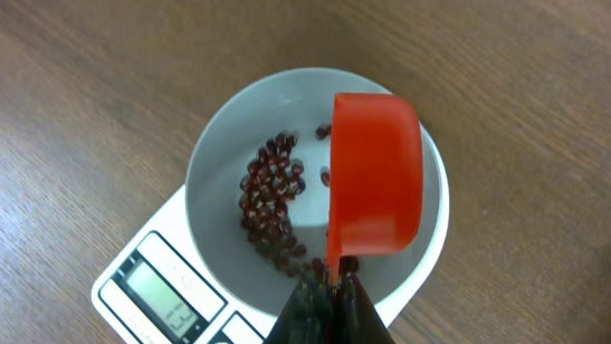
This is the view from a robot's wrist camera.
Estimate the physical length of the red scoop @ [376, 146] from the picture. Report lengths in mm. I make the red scoop @ [376, 146] about 48 mm.
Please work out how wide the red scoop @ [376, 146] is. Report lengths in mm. 25 mm, roughly.
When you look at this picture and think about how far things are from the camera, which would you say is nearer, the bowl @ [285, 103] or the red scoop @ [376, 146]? The red scoop is nearer.
